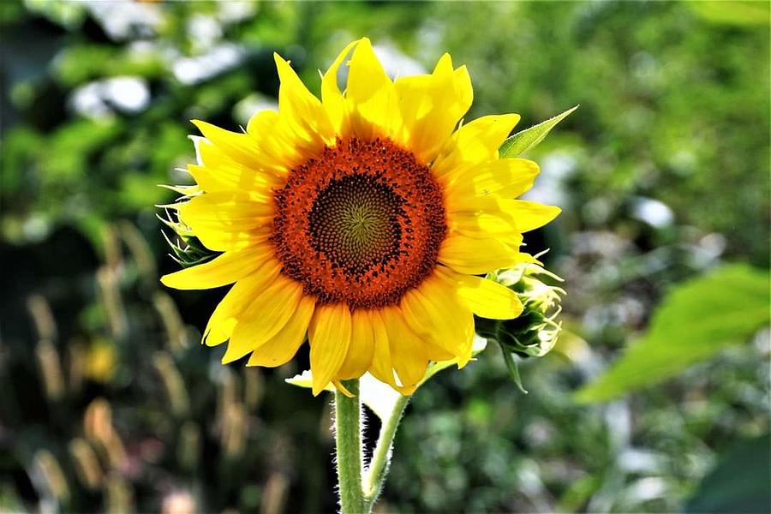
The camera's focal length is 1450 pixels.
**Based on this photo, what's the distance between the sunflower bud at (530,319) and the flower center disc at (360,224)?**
7.5 cm

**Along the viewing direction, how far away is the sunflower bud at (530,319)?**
55.0 cm

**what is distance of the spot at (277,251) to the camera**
54.4 cm

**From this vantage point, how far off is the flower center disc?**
55.8 cm

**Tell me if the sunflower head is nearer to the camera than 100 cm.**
yes

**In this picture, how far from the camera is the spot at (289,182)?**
54.1 cm

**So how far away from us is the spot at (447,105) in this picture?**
50.7 cm

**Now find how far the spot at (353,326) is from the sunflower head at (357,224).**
5.0 cm

